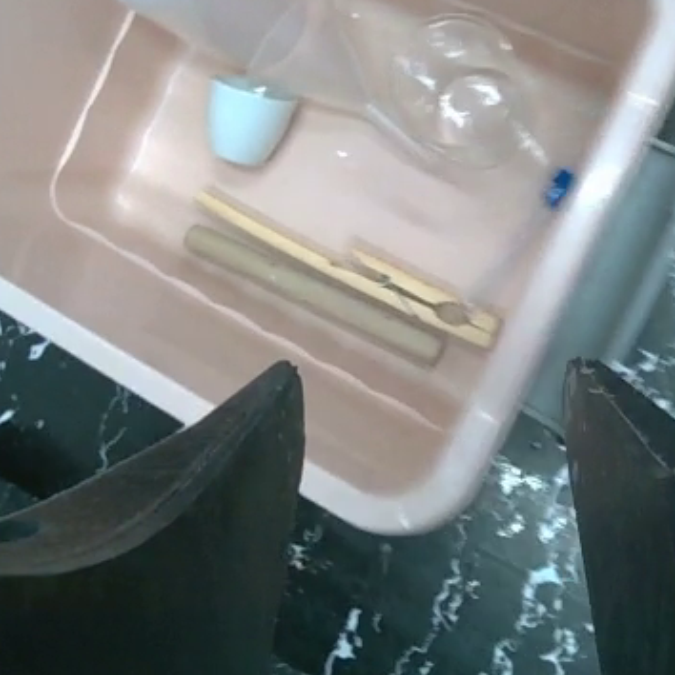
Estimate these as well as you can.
**Question:** Where along the depth axis is the wooden clamps seen at (395, 294), counting from the camera, in cm?
**Answer:** 41.5 cm, roughly.

**Question:** Tell me the distance from the viewpoint to the tiny white cup seen at (246, 119). Measure in cm.
**Answer:** About 41.4 cm from the camera.

**Question:** What distance is there between the tiny white cup seen at (246, 119) and the wooden clamps seen at (395, 294), in cm?
**Answer:** Around 11.5 cm.

**Question:** Before I do anything, I need to know how wide the tiny white cup seen at (246, 119) is. Measure in cm.
**Answer:** I'd estimate 4.0 cm.

